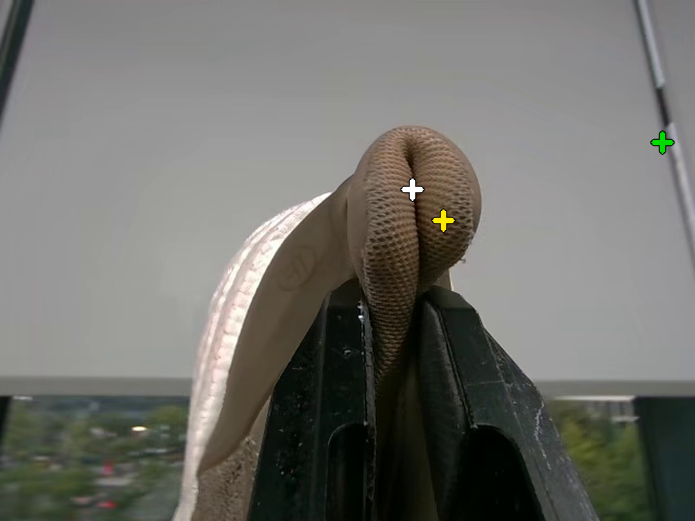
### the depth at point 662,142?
868 millimetres.

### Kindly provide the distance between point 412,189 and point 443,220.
8 millimetres.

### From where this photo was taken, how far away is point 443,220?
75 millimetres.

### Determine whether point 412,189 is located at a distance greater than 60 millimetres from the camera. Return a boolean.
True

